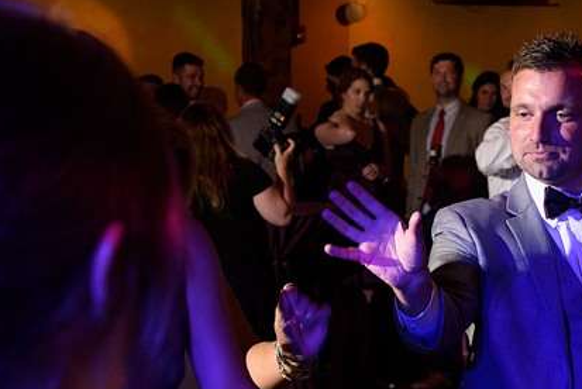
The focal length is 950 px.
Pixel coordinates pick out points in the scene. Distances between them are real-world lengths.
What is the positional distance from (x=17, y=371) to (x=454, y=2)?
8.60 meters

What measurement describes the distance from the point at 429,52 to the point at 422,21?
0.99 feet

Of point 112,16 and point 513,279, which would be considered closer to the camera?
point 513,279

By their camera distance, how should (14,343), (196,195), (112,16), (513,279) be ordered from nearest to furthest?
1. (14,343)
2. (513,279)
3. (196,195)
4. (112,16)

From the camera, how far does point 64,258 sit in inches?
25.8

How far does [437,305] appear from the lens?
1605 millimetres

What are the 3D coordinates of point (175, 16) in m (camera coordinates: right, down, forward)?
(-0.99, -1.55, 8.42)

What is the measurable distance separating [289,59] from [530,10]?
3.28 m

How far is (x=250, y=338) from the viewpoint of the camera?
179 centimetres

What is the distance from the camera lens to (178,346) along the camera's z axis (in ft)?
4.03

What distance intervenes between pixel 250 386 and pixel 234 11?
738cm

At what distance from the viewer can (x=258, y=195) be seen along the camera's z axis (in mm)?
3859

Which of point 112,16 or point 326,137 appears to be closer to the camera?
point 326,137

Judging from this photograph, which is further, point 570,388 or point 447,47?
point 447,47

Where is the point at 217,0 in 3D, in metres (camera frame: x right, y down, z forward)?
(-0.64, -1.71, 8.50)

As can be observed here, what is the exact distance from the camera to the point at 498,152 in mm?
4551

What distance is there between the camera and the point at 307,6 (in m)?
8.53

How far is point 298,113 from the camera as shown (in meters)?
8.00

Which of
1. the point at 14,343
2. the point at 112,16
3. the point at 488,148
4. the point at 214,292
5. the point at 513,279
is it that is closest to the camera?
the point at 14,343

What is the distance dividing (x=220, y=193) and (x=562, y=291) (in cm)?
200

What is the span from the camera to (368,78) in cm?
518

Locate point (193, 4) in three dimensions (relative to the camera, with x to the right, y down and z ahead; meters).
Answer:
(-0.84, -1.66, 8.45)

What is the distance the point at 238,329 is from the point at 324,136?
347cm
